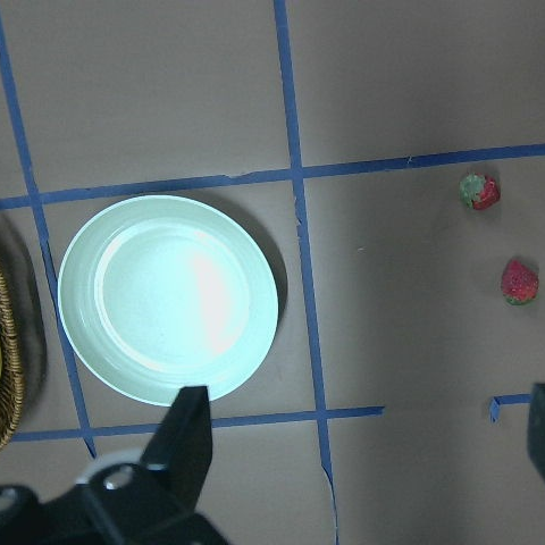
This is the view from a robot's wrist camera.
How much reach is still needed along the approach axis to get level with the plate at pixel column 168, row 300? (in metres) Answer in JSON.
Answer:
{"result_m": 0.324}
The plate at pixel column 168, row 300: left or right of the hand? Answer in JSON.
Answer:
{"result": "left"}
